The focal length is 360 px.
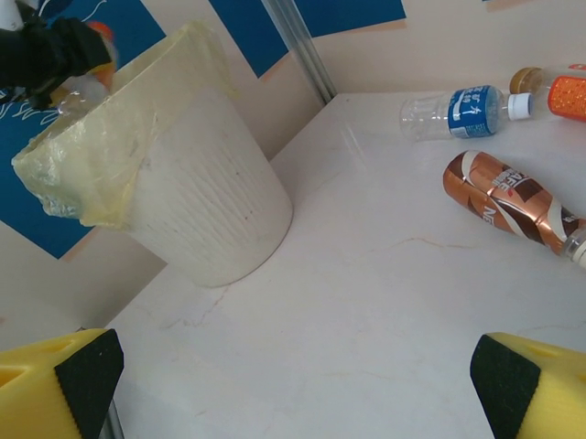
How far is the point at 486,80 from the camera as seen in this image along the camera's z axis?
1.815 feet

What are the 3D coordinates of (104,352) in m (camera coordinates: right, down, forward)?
(-0.046, 0.033, 0.088)

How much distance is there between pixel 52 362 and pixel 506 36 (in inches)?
23.77

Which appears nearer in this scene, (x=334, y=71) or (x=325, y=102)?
(x=334, y=71)

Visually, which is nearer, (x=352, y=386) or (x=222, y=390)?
(x=352, y=386)

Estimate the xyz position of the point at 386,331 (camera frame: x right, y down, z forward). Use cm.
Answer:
(9.8, 11.4, 36.5)

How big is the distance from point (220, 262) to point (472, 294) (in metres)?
0.321

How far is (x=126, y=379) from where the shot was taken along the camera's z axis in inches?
20.49

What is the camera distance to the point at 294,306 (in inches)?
17.73

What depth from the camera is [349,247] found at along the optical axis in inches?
18.60

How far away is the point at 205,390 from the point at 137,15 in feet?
1.987

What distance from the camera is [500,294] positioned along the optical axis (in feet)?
1.089

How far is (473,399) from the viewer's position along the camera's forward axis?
28.7 cm

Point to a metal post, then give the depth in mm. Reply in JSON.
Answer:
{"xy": [302, 46], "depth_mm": 778}

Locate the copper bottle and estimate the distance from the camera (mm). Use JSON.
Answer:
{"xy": [508, 197], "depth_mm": 338}

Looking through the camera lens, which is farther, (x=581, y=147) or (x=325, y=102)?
(x=325, y=102)

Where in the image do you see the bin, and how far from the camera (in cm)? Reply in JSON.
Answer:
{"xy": [201, 201], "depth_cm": 44.9}

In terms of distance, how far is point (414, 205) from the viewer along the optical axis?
1.522ft

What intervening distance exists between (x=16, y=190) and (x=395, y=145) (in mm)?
610

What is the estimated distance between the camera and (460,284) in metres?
0.359
